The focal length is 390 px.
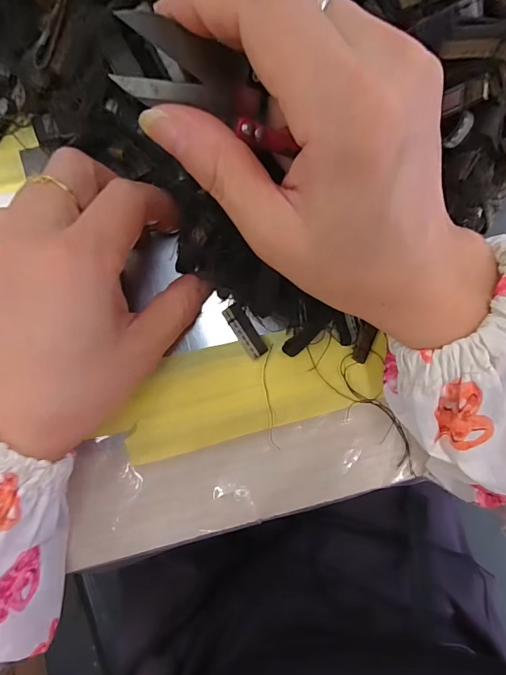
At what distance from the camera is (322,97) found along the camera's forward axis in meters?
0.110

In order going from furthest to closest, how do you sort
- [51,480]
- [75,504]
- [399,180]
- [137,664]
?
[137,664] → [75,504] → [51,480] → [399,180]

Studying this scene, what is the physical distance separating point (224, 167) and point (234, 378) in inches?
3.92

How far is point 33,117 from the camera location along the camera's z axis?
7.48 inches

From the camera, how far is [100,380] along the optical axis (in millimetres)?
151

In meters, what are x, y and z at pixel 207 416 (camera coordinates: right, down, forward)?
(-0.024, 0.044, 0.197)

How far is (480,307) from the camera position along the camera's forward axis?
0.487 ft

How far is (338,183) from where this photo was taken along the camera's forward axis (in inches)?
4.67

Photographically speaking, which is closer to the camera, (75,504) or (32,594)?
(32,594)

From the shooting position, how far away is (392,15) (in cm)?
17.0

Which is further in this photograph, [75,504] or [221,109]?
[75,504]

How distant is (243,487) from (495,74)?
0.671ft

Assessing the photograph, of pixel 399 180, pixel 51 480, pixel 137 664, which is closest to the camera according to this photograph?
pixel 399 180

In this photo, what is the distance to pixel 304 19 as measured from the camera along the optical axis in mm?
108

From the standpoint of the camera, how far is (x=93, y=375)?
0.484ft

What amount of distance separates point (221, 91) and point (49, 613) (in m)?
0.221

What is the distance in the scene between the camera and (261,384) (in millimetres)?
198

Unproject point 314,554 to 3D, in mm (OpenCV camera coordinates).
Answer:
(53, 193, 310)

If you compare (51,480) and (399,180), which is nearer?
(399,180)

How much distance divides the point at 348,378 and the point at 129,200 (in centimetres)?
12.8

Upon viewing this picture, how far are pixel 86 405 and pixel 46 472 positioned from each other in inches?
1.13

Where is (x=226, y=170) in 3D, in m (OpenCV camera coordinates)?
(-0.009, -0.049, 0.132)
